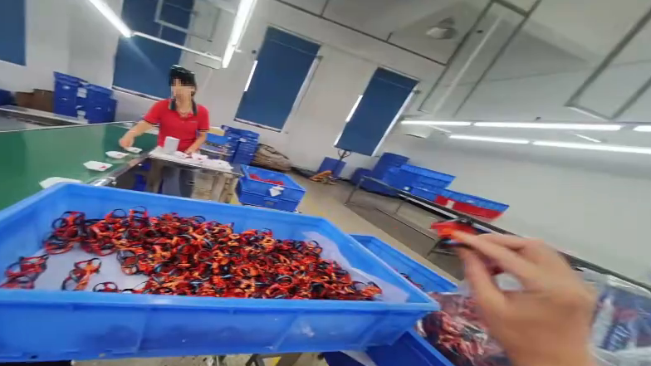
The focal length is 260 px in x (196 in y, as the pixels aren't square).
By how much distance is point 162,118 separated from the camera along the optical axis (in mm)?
1615

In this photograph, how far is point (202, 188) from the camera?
3082 mm

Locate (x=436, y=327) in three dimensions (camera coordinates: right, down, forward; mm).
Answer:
(212, 378, 547)

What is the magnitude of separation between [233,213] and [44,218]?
382 millimetres

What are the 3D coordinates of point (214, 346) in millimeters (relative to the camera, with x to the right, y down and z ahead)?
(-146, 298, 295)

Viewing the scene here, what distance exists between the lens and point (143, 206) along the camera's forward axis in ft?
1.66

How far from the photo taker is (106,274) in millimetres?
349

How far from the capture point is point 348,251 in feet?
1.98

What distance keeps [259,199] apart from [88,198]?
1.22 meters

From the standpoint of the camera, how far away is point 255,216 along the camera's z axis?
63.2 cm

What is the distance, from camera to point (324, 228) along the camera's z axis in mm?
710

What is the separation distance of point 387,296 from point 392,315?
9.8cm

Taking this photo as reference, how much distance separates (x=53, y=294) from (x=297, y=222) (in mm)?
561

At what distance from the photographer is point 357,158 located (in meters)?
8.59

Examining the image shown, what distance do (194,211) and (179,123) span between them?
1453 mm

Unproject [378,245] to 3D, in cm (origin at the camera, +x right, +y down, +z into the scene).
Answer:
(20.1, 33.2, 109.9)

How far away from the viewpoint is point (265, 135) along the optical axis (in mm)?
7212
